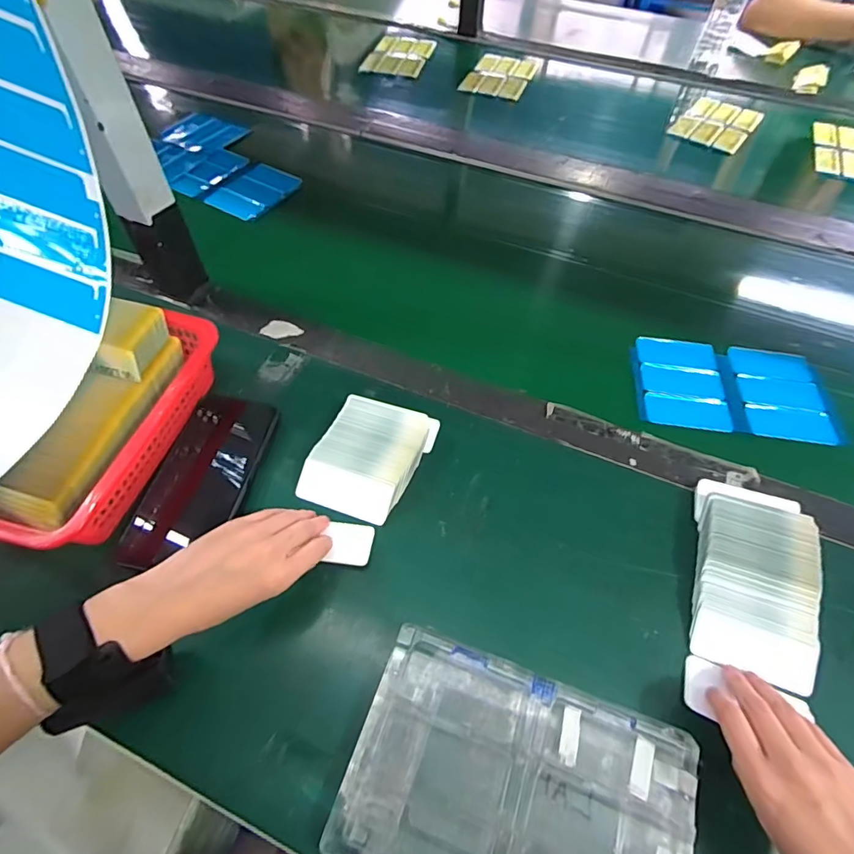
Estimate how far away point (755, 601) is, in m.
0.360
